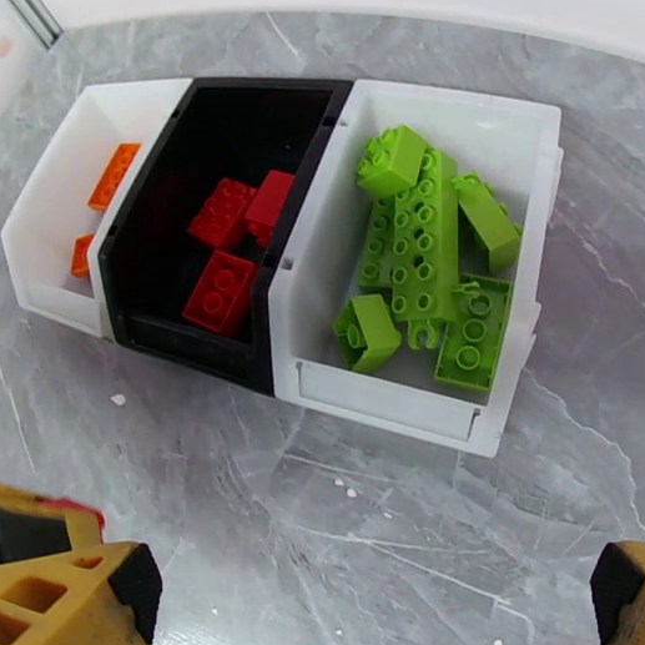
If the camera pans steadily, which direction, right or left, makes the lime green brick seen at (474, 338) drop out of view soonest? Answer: Left
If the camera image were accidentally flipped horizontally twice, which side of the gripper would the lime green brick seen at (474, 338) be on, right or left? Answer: Right
